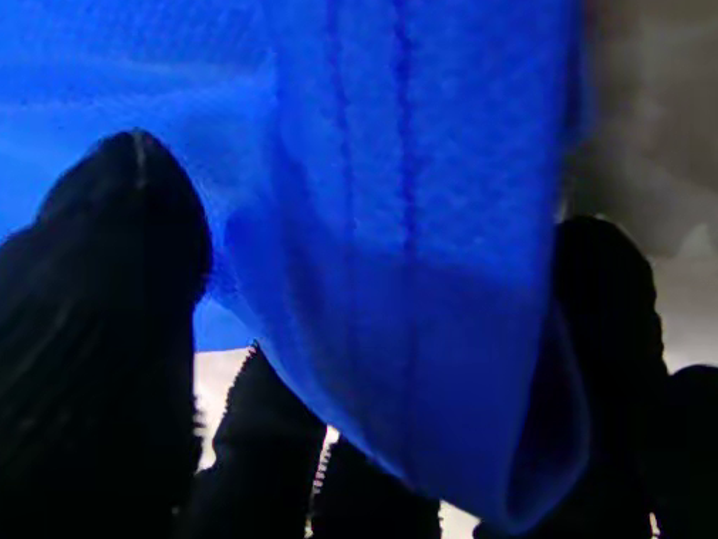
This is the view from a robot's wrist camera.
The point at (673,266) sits 12.2 cm from the camera.
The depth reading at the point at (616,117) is 10.4 cm.
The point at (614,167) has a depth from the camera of 11.0 cm.
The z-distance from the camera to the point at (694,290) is 12.3 cm.
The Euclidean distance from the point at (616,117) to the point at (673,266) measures 2.9 cm.
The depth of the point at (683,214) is 11.3 cm.
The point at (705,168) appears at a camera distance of 10.6 cm.
